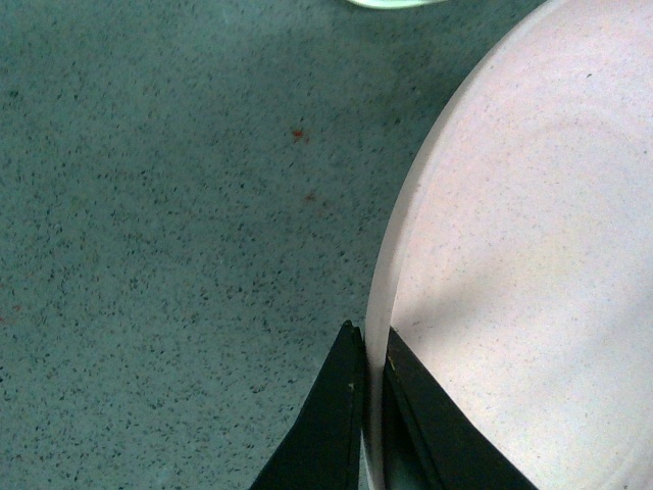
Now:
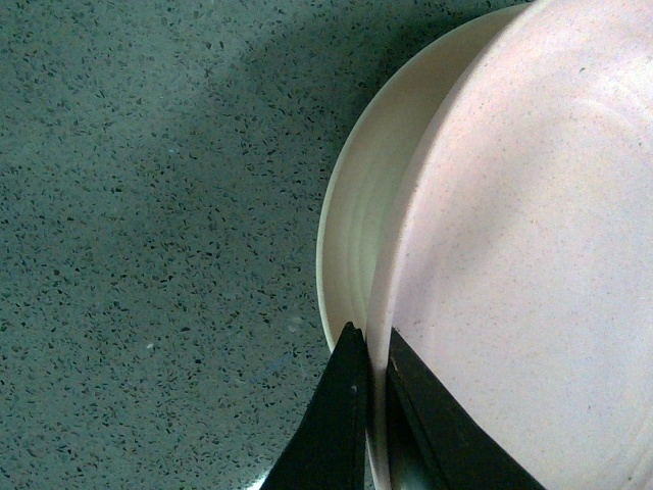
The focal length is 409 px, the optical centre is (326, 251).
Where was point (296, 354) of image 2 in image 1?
out of view
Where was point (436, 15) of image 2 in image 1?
out of view
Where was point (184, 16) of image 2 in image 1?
out of view
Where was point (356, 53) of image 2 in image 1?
out of view
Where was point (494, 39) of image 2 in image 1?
moved
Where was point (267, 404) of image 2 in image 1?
out of view
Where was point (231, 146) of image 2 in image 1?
out of view
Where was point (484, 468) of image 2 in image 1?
on the gripper
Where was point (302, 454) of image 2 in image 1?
on the gripper
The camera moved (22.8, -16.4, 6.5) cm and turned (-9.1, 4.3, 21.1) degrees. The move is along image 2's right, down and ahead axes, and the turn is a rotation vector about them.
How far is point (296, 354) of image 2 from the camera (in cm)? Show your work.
Match in image 1: out of view, so can't triangulate
Depth by eye: about 19.8 cm
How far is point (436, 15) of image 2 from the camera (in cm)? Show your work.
Match in image 1: out of view, so can't triangulate
Depth by eye: about 19.6 cm
